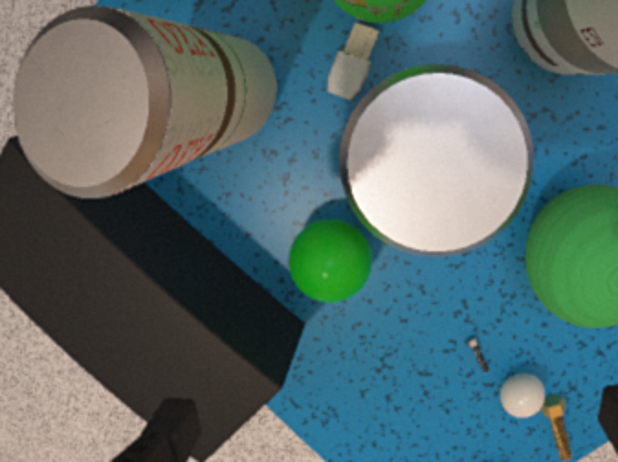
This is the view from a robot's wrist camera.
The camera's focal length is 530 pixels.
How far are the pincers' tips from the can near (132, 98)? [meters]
0.105
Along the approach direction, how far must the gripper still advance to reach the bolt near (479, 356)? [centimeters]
14.4
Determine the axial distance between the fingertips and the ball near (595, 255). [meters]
0.084
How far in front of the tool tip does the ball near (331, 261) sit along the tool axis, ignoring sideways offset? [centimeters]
11.0
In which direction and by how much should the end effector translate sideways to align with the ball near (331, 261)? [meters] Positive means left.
0.028
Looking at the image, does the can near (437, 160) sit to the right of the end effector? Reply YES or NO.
YES
